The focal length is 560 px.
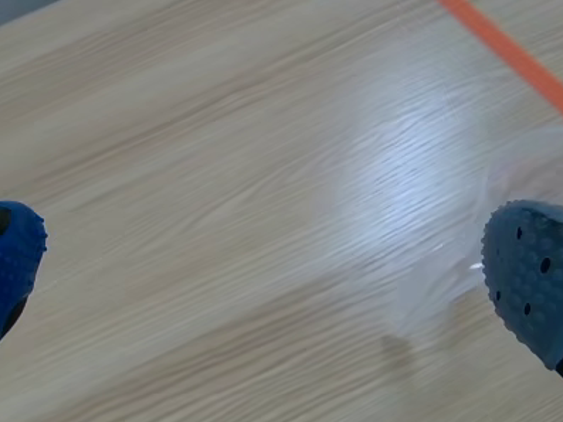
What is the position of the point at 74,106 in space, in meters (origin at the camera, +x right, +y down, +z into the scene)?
(-0.182, -0.092, 0.472)

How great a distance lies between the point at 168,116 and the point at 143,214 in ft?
0.31

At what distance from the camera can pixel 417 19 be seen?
493 millimetres

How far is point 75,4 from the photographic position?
0.54m

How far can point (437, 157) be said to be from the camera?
42.0 centimetres

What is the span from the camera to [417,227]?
1.291ft

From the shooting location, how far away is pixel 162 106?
0.47 m

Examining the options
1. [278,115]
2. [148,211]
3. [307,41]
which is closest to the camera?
[148,211]

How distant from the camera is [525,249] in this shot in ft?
0.33

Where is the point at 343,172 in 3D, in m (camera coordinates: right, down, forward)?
(0.045, -0.029, 0.420)

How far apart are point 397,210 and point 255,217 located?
0.326ft

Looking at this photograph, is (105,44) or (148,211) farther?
(105,44)

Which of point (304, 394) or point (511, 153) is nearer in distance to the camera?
point (304, 394)

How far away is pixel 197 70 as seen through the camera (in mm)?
483

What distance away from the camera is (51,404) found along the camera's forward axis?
0.35m

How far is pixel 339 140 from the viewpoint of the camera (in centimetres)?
43.5

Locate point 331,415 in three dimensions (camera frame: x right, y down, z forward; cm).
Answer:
(2.8, 12.1, 33.6)

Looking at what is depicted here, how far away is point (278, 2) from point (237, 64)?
0.08 metres

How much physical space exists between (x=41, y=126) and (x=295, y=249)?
0.25 metres

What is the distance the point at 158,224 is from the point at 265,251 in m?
0.08

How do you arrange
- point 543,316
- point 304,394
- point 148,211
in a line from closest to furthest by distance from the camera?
point 543,316, point 304,394, point 148,211

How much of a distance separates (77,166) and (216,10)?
202 millimetres

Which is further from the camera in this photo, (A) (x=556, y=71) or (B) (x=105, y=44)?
(B) (x=105, y=44)
